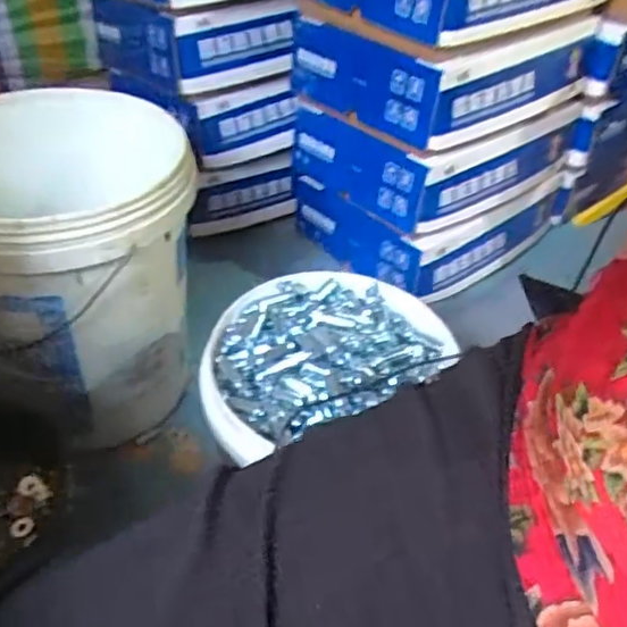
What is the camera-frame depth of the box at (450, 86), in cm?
105.3
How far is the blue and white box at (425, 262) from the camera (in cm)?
121.7
